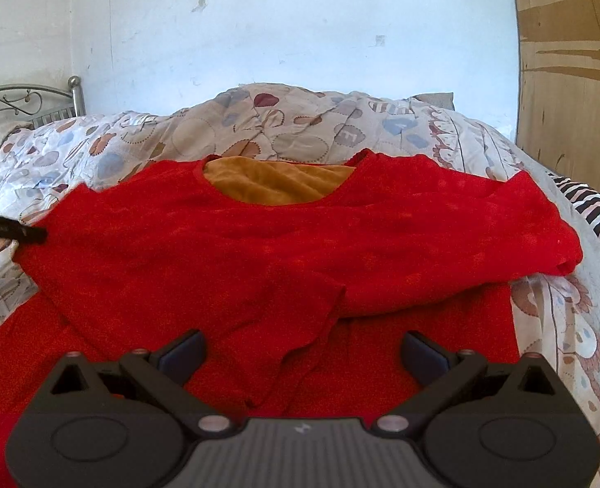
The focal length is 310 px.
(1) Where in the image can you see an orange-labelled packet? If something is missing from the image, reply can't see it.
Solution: can't see it
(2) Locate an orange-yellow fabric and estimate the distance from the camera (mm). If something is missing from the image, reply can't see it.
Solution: (276, 183), 282 mm
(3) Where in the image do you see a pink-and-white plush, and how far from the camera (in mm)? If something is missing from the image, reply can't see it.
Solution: can't see it
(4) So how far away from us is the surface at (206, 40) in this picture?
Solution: The surface at (206, 40) lies at roughly 1119 mm from the camera.
